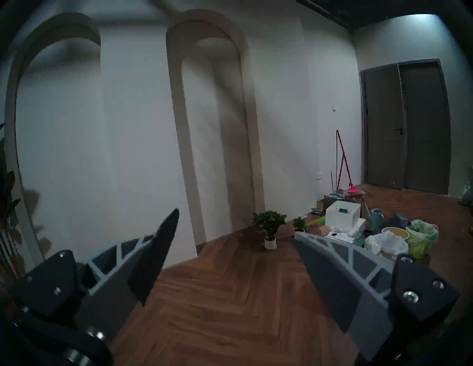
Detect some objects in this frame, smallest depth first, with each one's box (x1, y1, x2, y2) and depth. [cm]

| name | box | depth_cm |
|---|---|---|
| white plastic bag | [365, 231, 409, 260] | 92.3 |
| white box | [326, 231, 353, 244] | 126.2 |
| white box | [325, 201, 361, 232] | 135.6 |
| watering can | [364, 201, 384, 231] | 153.4 |
| green potted plant | [253, 211, 287, 250] | 162.9 |
| green potted plant | [293, 216, 307, 232] | 166.5 |

